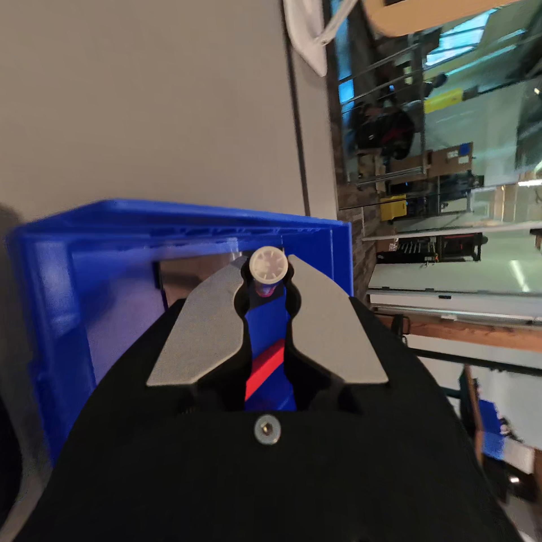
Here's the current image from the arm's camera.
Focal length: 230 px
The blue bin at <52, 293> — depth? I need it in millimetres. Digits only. 98
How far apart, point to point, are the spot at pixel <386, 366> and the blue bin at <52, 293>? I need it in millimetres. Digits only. 133
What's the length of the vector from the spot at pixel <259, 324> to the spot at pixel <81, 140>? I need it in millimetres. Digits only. 245
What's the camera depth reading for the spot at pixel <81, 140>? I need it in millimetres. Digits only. 149
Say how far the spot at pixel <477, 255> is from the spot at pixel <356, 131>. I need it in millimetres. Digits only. 3434
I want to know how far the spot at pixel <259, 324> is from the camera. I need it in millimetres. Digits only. 303
